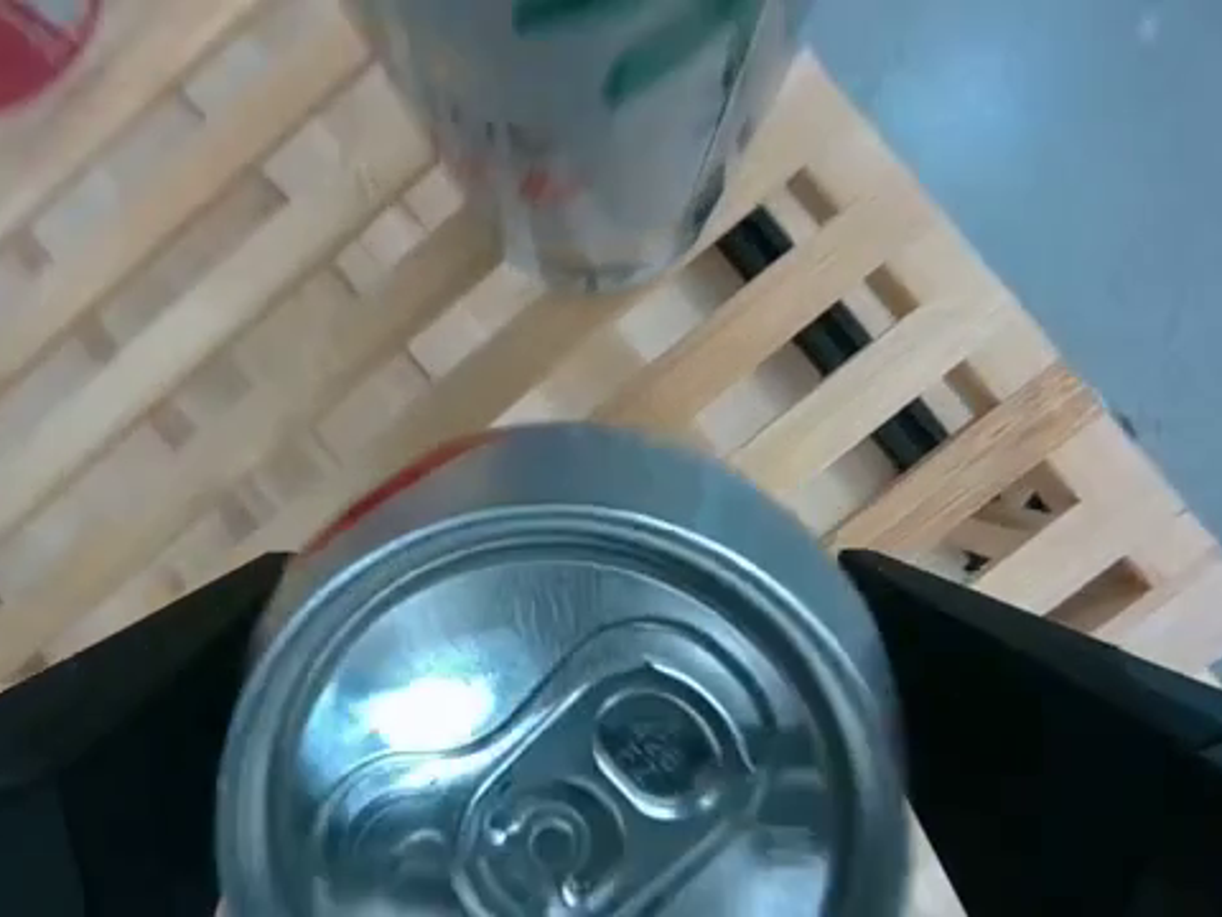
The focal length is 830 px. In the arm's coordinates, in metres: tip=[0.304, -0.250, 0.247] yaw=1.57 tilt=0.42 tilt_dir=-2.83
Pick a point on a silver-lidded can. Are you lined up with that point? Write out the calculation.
Silver-lidded can: at (563, 689)
Spot straight below the gripper: (585, 591)
Gap right in the image ≈ 0.000 m
Gap up in the image ≈ -0.003 m
Image right, in the arm's axes = (cos(yaw), sin(yaw)) = (cos(1.57), sin(1.57)) = (0.001, 1.000)
Image up, in the arm's axes = (-sin(yaw), cos(yaw)) = (-1.000, 0.001)
Move = gap right · image right + gap up · image up = 0.000 · (0.001, 1.000) + (-0.003) · (-1.000, 0.001) = (0.003, 0.000) m
Target = tip + move = (0.304, -0.250) + (0.003, 0.000) = (0.307, -0.250) m
Distance to move = √(0.003² + 0.000²) = 0.003 m
Lined up (within 0.02 m)? 0.003 < 0.02, so yes
